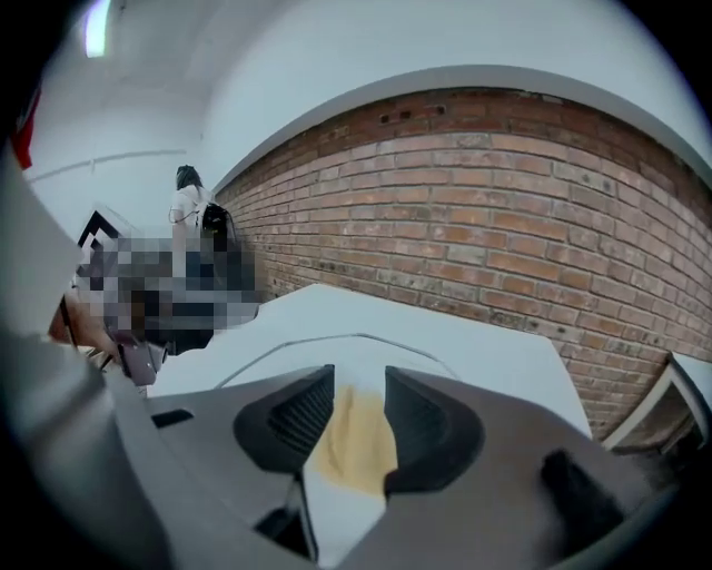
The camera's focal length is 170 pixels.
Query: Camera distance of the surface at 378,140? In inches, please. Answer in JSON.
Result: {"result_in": 19.7}
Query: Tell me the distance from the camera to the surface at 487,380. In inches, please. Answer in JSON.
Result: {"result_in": 9.1}
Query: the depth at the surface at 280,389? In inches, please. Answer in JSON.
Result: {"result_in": 2.6}
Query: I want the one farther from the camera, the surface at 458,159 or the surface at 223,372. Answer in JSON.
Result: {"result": "surface at 458,159"}
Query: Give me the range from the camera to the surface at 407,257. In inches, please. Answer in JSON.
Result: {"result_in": 22.7}
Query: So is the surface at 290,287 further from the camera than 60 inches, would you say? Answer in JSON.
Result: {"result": false}
